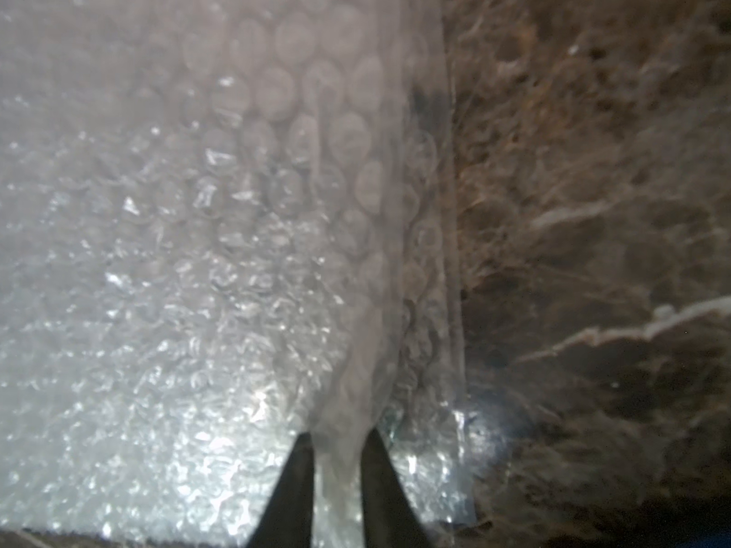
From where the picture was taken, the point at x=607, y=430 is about 9.5 cm away.
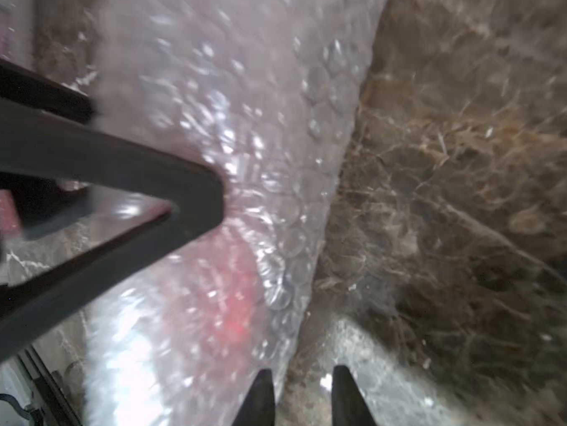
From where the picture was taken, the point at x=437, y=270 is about 9.4 cm away.
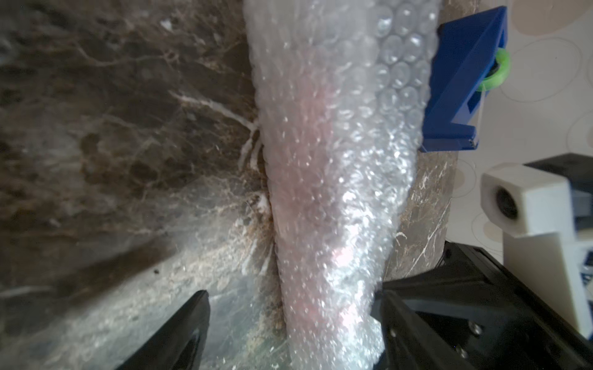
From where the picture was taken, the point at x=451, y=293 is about 13.6 cm away.
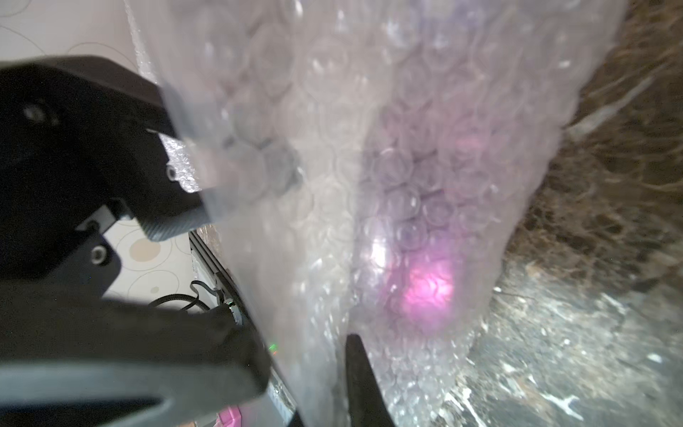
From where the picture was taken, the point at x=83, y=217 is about 9.7 cm away.
